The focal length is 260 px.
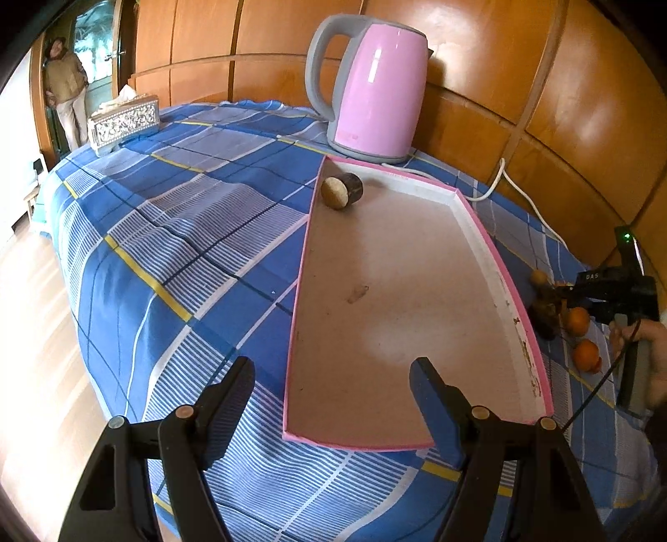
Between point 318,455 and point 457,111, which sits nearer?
point 318,455

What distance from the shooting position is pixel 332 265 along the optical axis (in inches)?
8.26

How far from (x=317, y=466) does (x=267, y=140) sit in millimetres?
452

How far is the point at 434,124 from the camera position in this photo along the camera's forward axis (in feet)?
1.420

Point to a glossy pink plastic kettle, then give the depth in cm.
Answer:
[377, 90], 28.2 cm

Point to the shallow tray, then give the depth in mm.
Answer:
(505, 288), 207 mm

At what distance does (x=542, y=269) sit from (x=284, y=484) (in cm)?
43.9

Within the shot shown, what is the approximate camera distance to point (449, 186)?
1.000ft

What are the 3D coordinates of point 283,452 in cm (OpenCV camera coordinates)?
(-2.8, 9.4, 12.7)

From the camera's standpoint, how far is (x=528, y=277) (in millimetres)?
281

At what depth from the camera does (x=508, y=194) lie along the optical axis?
0.431 metres

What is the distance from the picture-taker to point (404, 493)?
117mm

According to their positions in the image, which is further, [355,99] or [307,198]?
[355,99]

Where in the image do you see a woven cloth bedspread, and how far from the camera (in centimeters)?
[188,234], 20.1 centimeters

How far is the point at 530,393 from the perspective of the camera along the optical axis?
14.7 centimetres

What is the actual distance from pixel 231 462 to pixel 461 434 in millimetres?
136

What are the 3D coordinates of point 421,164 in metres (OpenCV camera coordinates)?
(0.165, -0.232, 0.412)

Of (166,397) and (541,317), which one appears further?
(541,317)

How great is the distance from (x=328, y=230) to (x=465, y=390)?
0.591 ft

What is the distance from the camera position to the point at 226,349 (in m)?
0.151

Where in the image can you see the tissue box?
(124, 122)
